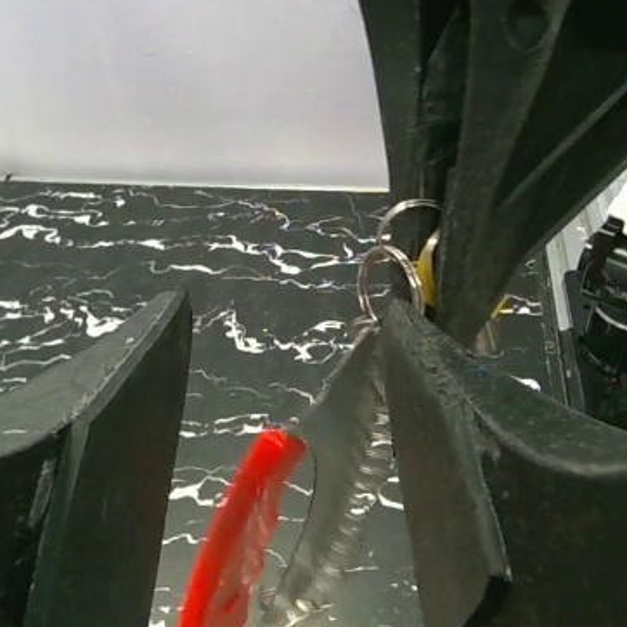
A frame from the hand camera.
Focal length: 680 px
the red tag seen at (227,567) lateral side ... left
